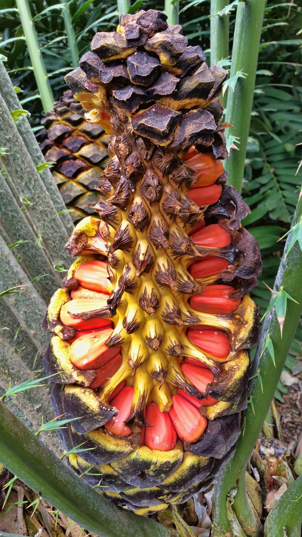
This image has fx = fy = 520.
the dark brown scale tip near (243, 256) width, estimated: 3.5 centimetres
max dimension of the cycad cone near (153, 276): 35.5 centimetres
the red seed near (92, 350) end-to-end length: 3.7 centimetres
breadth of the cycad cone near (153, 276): 13.5 centimetres
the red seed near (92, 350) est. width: 2.5 centimetres
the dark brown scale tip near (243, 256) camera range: 38.5 centimetres
